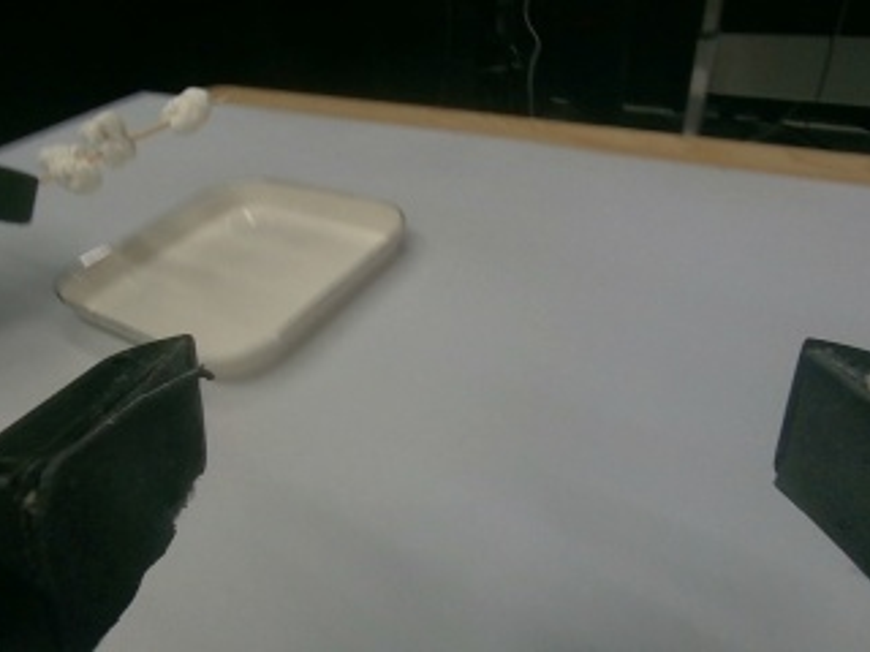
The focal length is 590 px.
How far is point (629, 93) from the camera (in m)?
1.70
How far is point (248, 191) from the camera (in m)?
0.39
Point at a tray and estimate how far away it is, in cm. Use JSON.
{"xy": [232, 275], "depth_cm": 33.4}
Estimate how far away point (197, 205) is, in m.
0.38
